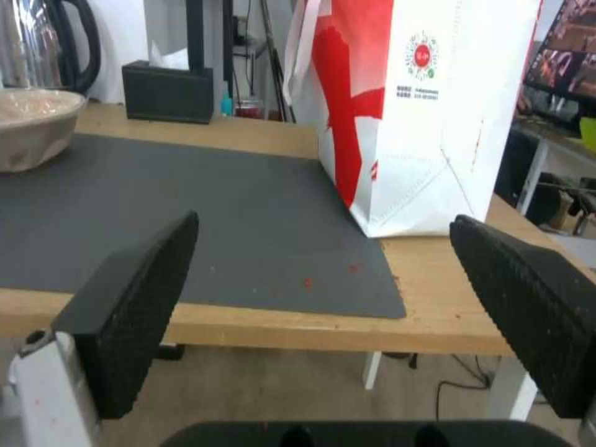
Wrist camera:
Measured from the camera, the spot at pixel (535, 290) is 3.1 inches away.
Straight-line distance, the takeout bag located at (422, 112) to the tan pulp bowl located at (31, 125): 21.8 inches.
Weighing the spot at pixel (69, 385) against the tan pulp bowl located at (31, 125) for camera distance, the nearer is the spot at pixel (69, 385).
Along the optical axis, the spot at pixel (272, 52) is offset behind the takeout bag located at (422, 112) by 89.6 inches.
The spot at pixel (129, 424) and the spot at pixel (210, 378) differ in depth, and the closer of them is the spot at pixel (129, 424).
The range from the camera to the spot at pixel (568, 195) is 69.0 inches.
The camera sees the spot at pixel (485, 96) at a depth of 15.5 inches.
